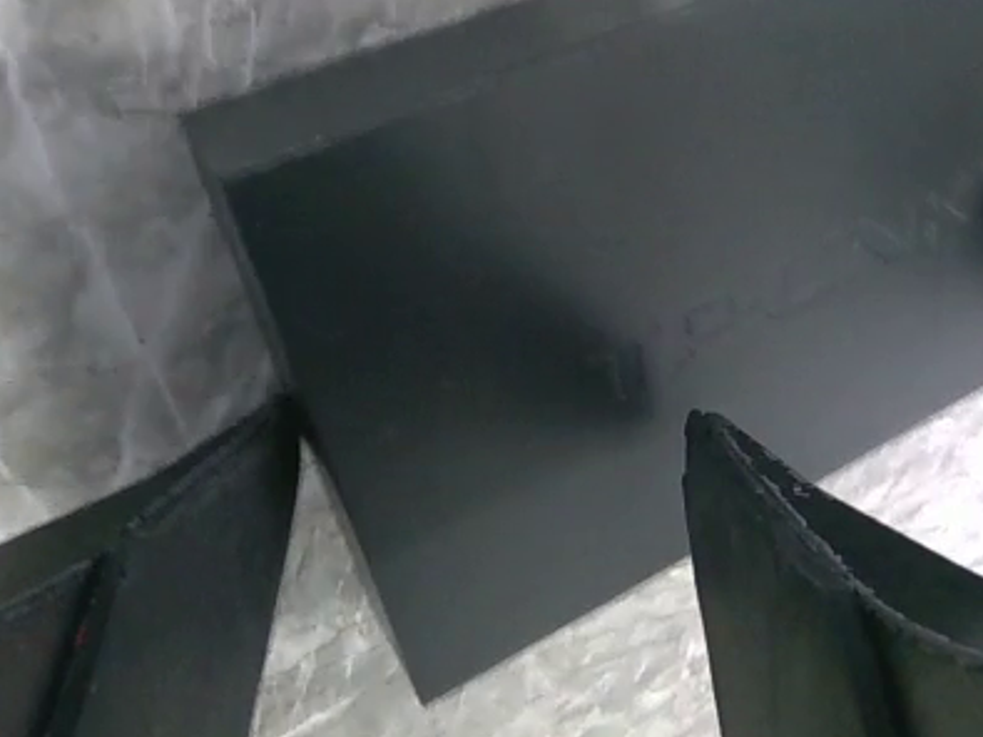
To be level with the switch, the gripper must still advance 2 cm.
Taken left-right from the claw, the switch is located 3 cm to the right.
